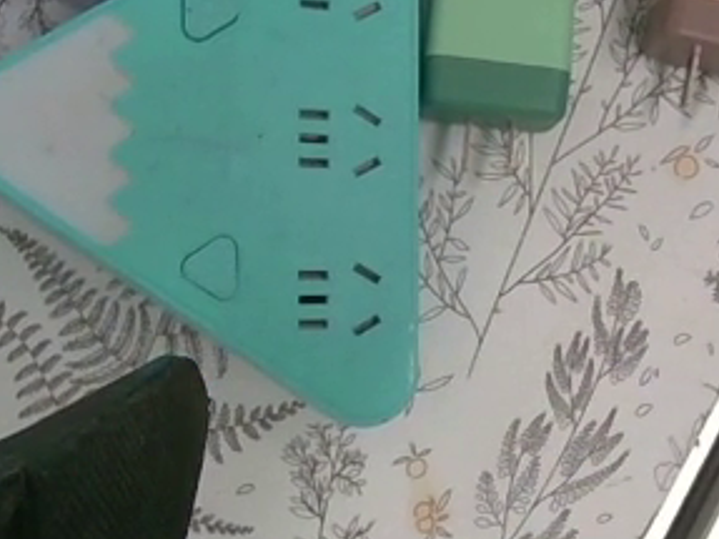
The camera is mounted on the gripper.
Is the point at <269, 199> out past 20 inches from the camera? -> No.
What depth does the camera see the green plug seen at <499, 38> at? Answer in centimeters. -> About 26.8 centimeters.
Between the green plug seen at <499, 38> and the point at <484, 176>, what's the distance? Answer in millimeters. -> About 44 millimeters.
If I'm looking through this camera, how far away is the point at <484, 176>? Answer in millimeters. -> About 295 millimeters.
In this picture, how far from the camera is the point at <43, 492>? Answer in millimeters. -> About 104 millimeters.
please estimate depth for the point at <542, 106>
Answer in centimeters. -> About 27.2 centimeters.
